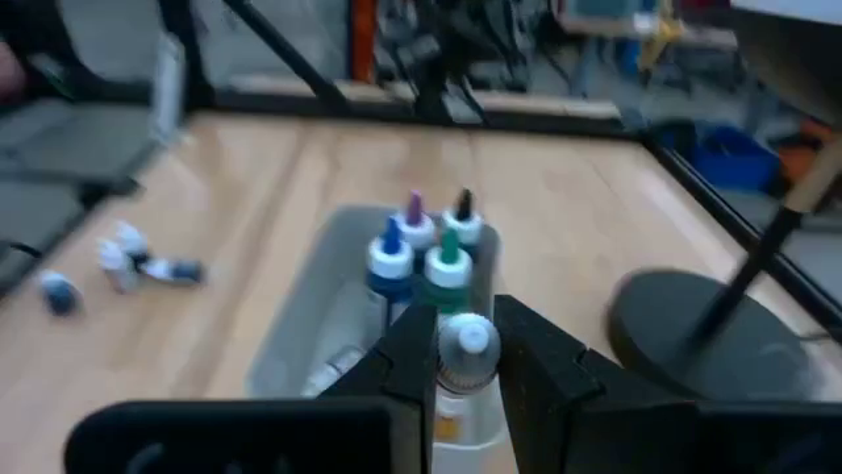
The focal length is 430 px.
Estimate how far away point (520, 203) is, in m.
0.53
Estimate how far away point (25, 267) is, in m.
0.37
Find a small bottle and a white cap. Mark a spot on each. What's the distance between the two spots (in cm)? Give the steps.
Small bottle: at (390, 250), depth: about 27.8 cm
White cap: at (449, 275), depth: about 27.6 cm
Offset across the image: about 4.2 cm
Depth offset = 27.8 - 27.6 = 0.2 cm
Total distance = sqrt(offset across the image^2 + depth offset^2) = sqrt(4.2^2 + 0.2^2) = 4.2 cm
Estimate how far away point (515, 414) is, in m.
0.08
